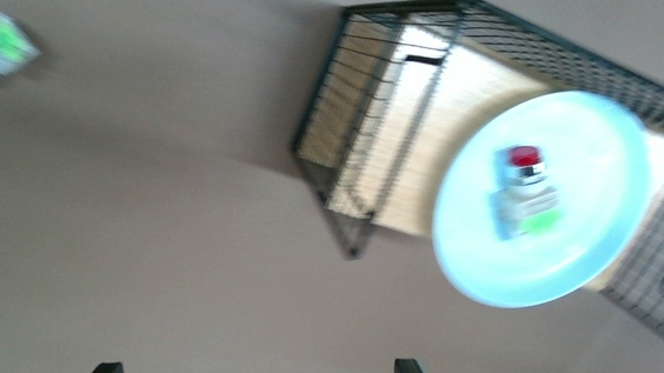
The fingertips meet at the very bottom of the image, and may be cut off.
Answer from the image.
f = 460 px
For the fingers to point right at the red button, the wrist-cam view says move up.
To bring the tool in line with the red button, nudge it right.
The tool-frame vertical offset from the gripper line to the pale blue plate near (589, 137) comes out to 0.093m up.
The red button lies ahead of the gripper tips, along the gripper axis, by 0.184m.
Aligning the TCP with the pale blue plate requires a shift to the right.
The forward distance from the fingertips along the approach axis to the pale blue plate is 0.205m.
